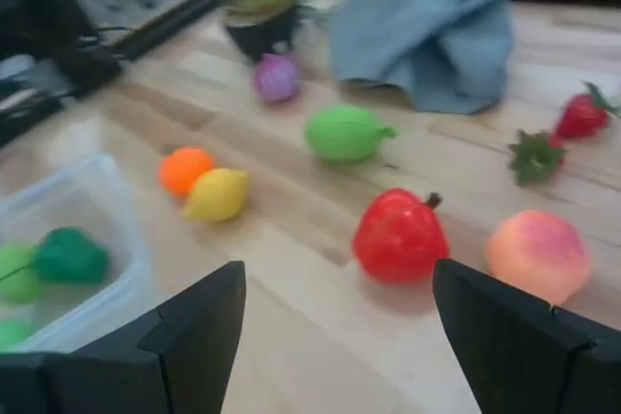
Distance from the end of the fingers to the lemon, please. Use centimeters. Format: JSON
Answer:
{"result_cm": 21.6}
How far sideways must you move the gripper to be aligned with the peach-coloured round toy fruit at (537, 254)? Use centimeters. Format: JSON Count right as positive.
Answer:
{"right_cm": 11.4}
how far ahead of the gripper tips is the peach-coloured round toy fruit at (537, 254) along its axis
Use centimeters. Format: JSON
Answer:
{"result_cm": 8.2}
